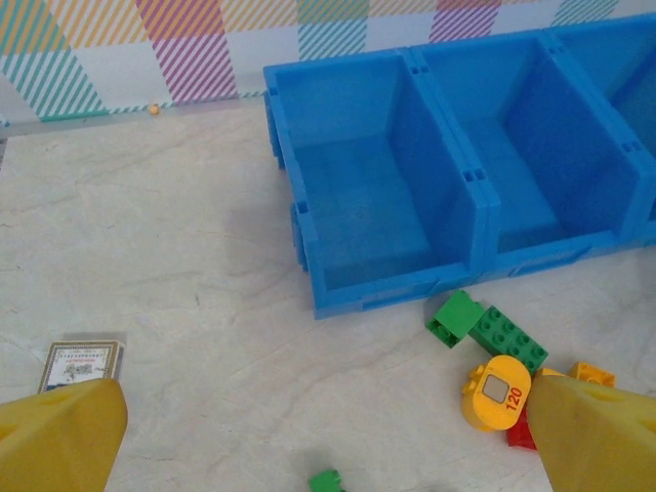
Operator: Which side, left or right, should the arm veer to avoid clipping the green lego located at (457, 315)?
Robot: Left
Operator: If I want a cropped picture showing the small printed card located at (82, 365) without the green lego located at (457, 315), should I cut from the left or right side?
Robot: Right
